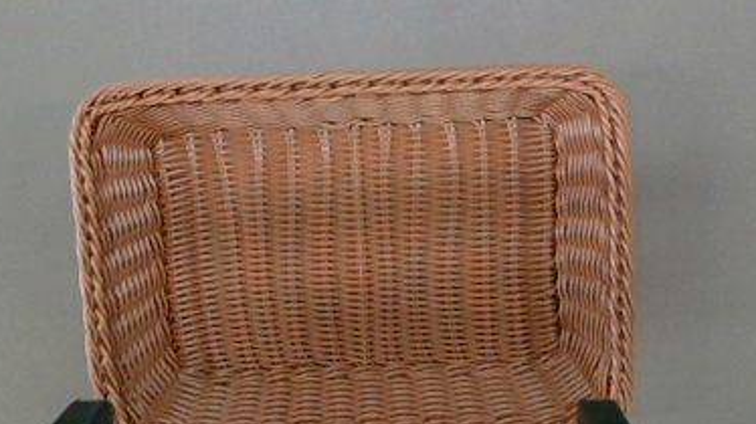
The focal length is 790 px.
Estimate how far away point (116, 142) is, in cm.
50.2
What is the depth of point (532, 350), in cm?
55.1
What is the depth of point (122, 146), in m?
0.51
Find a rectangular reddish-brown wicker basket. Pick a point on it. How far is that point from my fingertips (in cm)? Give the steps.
Where the fingertips would meet: at (347, 417), depth ≈ 16.4 cm
Rectangular reddish-brown wicker basket: at (338, 263), depth ≈ 54.6 cm
Forward = object depth - fingertip depth = 54.6 - 16.4 = 38.2 cm
Right of the fingertips ≈ -3.0 cm
Down from the fingertips ≈ 3.6 cm
Total distance = √(forward² + right² + down²) = √(38.2² + (-3.0)² + 3.6²) = 38.5 cm
